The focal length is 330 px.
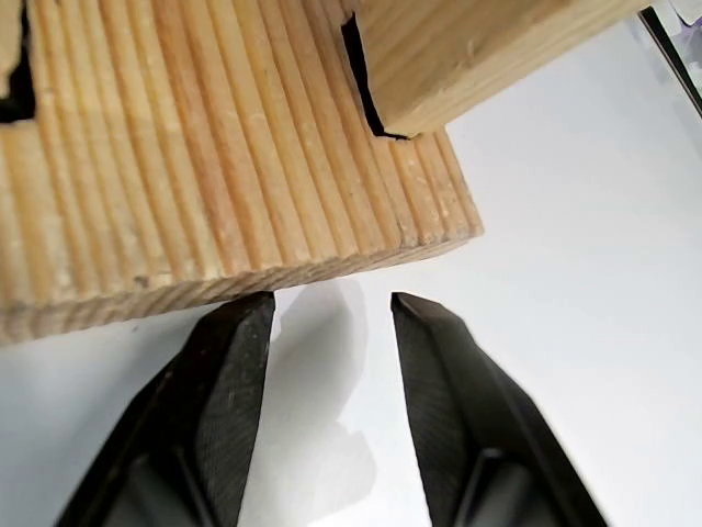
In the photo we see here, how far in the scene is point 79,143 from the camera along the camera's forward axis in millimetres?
65

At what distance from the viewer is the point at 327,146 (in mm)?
92

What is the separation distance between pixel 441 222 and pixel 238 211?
0.062 meters

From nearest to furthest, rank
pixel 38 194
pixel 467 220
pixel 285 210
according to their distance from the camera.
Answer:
pixel 38 194
pixel 285 210
pixel 467 220

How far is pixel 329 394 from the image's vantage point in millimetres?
106

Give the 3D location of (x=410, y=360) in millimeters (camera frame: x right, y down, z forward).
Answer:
(17, 20, 84)

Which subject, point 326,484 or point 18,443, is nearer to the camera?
point 18,443

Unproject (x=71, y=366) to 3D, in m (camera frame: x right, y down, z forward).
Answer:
(-0.066, 0.020, 0.080)

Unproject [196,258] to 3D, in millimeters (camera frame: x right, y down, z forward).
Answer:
(-31, -5, 70)

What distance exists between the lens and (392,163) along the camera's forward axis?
0.100 metres

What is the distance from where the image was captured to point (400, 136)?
4.10 inches

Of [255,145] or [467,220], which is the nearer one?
[255,145]

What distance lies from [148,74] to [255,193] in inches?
1.36

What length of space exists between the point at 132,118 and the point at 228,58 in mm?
30

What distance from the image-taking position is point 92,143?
0.066 metres

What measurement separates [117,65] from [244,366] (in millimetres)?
71

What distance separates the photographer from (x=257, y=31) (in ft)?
0.295

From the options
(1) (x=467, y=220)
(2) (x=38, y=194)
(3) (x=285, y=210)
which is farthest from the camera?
(1) (x=467, y=220)

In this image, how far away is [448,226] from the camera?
105 mm

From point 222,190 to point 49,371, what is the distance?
59 millimetres

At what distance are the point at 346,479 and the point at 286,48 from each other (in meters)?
0.126

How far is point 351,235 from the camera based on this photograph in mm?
89

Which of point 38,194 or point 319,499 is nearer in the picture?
point 38,194
